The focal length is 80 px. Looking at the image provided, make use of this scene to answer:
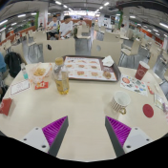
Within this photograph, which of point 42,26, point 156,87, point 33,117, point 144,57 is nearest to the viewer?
point 33,117

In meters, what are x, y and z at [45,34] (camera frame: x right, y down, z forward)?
(-1.083, -1.365, 1.821)

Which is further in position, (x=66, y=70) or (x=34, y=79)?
(x=34, y=79)

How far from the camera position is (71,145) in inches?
9.45

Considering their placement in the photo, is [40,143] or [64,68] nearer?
[40,143]

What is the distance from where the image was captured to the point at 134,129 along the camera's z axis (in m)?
0.080

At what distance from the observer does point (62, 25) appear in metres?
2.136

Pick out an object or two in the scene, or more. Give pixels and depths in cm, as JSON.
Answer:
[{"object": "round red coaster", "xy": [148, 111], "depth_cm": 34.3}, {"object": "amber tint", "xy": [62, 79], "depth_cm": 33.3}, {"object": "reddish cup", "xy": [141, 71], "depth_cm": 48.1}, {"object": "pale table", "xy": [85, 109], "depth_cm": 36.0}, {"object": "bowl", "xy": [38, 73], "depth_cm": 46.2}]

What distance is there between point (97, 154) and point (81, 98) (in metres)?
0.266

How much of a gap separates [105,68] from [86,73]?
16.4 cm

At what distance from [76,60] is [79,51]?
7.192 feet

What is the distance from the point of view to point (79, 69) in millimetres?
566

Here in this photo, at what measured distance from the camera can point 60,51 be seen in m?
0.823

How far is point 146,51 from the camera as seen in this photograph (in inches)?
151.90

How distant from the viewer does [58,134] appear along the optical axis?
0.086m

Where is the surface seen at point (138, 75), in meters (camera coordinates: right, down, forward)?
(0.402, -0.063, 0.515)

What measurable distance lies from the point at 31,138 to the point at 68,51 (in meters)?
0.872

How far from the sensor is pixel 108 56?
2.101ft
